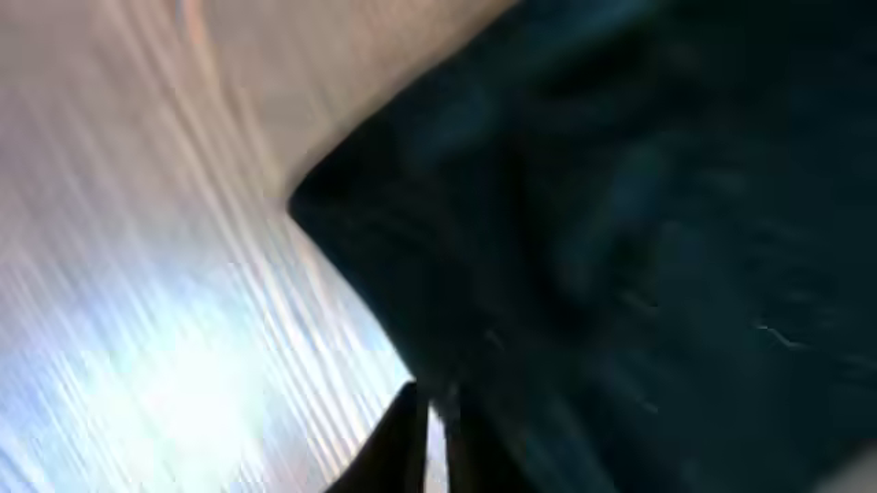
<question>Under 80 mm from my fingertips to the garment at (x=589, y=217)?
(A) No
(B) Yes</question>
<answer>(A) No</answer>
